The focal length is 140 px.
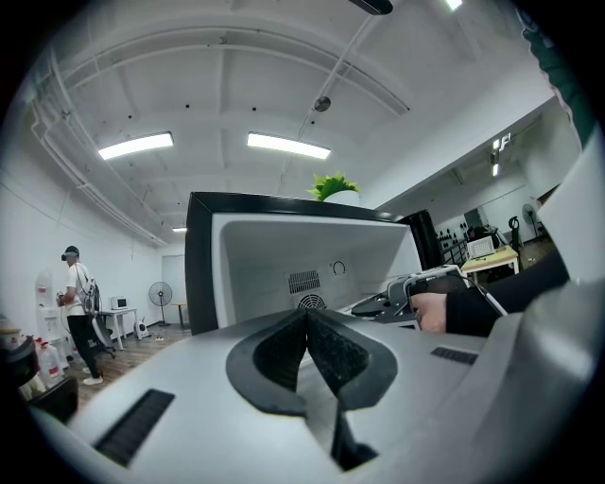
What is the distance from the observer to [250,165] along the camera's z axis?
295.5 centimetres

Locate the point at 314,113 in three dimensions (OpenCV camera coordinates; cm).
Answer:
(20.6, -215.3, 197.5)

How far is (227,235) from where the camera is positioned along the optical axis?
0.124 meters

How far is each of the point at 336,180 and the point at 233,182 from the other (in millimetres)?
3808

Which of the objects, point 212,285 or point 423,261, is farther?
point 423,261

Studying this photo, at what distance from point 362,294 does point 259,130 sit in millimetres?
2914

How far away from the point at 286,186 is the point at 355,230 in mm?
4036

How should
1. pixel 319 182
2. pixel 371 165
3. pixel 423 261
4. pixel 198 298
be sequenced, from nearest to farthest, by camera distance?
pixel 198 298 < pixel 423 261 < pixel 319 182 < pixel 371 165

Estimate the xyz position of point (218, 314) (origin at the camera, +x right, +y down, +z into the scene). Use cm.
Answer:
(-6.3, 5.7, 9.1)

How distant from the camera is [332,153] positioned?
2.945m

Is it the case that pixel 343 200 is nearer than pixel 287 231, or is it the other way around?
pixel 287 231

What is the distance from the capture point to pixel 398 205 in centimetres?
334.0

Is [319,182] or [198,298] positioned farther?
[319,182]

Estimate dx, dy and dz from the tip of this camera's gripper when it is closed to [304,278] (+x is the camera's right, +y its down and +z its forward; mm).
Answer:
(-1, 48, 247)

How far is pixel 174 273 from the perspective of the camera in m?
3.813

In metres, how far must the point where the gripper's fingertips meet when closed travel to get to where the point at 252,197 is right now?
0.111

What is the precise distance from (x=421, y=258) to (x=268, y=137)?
194.9 centimetres

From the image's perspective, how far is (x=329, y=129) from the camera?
2.306m

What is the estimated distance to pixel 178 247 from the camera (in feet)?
13.459

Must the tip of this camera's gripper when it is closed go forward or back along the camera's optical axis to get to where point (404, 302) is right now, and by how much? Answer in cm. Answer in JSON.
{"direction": "forward", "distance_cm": 3.9}

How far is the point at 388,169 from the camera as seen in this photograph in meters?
2.339

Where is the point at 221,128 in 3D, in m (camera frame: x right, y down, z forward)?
(-1.388, -1.917, 1.889)

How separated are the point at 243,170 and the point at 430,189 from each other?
460.9 centimetres

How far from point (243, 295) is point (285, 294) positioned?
9.5 centimetres

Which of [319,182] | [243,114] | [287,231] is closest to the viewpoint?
[287,231]

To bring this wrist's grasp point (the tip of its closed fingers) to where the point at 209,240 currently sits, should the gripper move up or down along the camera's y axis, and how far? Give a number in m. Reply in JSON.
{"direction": "up", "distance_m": 0.052}

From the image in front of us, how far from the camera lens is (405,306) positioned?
144mm
